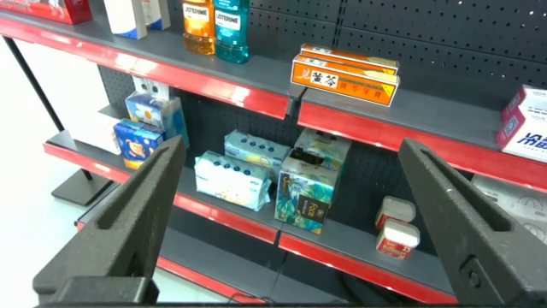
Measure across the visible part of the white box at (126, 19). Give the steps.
Real size ≈ 7.6 cm
Endpoints: (108, 19), (144, 19)
Size in the image = 144 - 108 = 36 px
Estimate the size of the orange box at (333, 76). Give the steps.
Real size ≈ 18.3 cm
Endpoints: (292, 67), (395, 91)
Size in the image = sqrt((395 - 292)^2 + (91 - 67)^2) = 106 px
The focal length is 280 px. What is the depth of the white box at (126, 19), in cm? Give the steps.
Depth = focal length * real size / size in the image = 280 * 7.6 / 36 = 59.1 cm
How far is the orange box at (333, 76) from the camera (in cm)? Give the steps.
Depth = focal length * real size / size in the image = 280 * 18.3 / 106 = 48.3 cm
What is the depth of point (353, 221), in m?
0.789
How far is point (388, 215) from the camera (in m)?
0.730
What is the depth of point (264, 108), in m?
0.505
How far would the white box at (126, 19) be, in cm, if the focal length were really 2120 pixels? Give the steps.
Depth = focal length * real size / size in the image = 2120 * 7.6 / 36 = 447.6 cm
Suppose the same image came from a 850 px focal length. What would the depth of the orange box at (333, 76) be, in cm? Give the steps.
Depth = focal length * real size / size in the image = 850 * 18.3 / 106 = 146.7 cm
